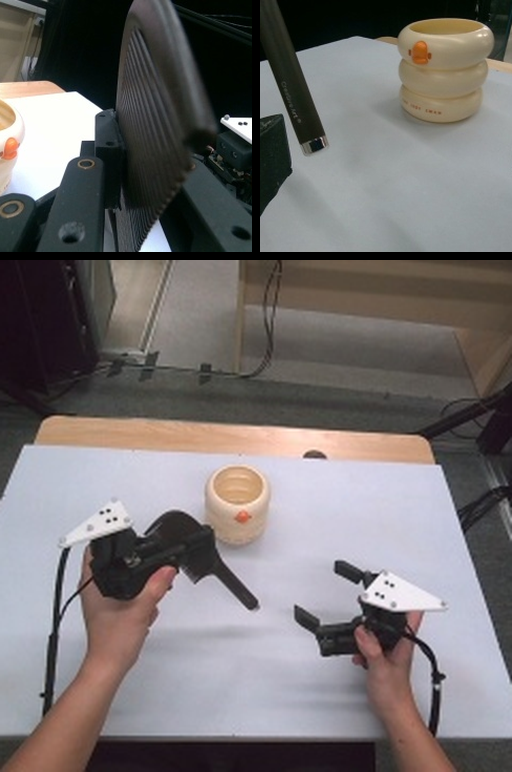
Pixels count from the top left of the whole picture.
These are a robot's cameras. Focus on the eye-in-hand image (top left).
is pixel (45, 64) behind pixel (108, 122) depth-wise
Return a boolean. true
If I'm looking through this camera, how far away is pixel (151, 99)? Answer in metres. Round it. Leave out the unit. 0.06
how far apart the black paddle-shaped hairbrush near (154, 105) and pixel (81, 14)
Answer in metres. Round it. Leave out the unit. 1.49
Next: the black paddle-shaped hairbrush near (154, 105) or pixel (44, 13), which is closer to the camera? black paddle-shaped hairbrush near (154, 105)
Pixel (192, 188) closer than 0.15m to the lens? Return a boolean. true
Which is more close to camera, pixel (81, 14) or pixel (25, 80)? pixel (81, 14)
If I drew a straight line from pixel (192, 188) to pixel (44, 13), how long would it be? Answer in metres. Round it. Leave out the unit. 1.60
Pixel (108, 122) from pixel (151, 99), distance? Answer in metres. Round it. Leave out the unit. 0.06
